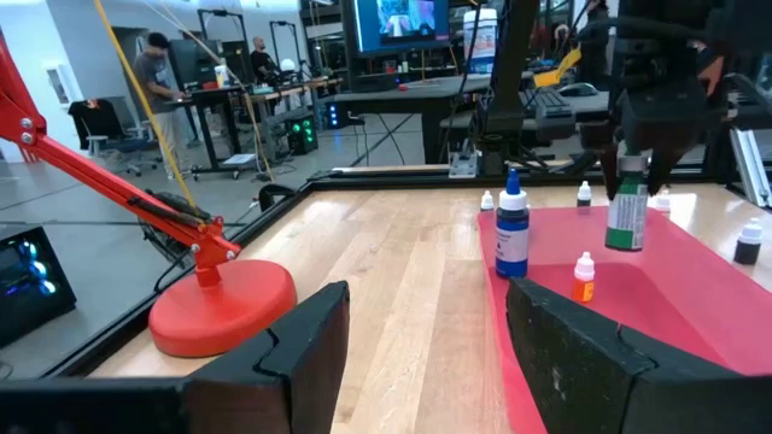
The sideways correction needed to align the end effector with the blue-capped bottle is 12.0 cm to the right.
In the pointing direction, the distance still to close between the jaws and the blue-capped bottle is 28.9 cm.
